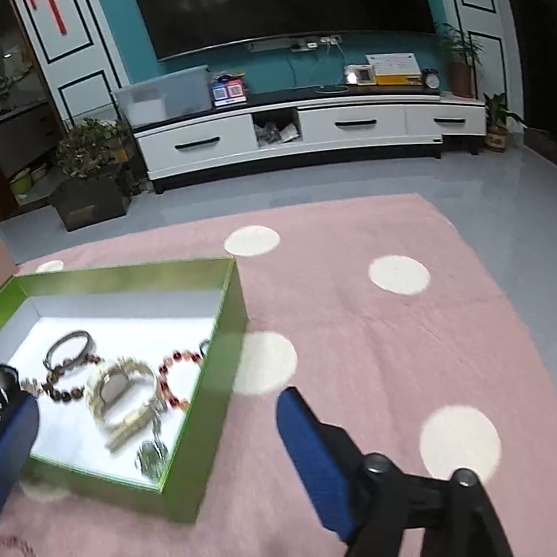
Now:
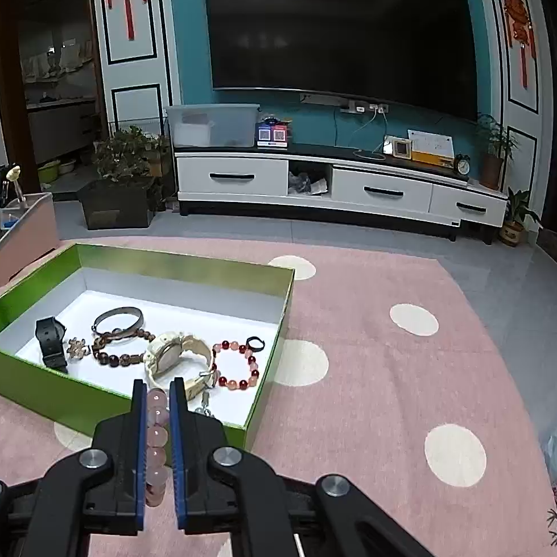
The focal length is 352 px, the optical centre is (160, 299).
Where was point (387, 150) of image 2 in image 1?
[350, 80]
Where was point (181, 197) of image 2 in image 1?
[152, 176]
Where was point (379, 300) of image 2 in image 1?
[355, 260]
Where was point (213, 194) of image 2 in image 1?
[183, 165]
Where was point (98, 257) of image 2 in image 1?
[42, 284]
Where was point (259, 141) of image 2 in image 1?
[216, 102]
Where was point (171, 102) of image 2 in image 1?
[119, 84]
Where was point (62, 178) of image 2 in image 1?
[37, 184]
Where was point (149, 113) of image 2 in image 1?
[101, 101]
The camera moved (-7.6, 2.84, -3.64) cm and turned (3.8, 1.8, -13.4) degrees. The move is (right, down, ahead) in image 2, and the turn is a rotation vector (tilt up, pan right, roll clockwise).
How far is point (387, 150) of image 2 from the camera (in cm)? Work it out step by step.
Match in image 1: (350, 80)
Lens distortion: too large to triangulate
Estimated depth ≈ 158.4 cm
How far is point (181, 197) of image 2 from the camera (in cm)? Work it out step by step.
Match in image 1: (152, 176)
Lens distortion: too large to triangulate
Estimated depth ≈ 189.5 cm
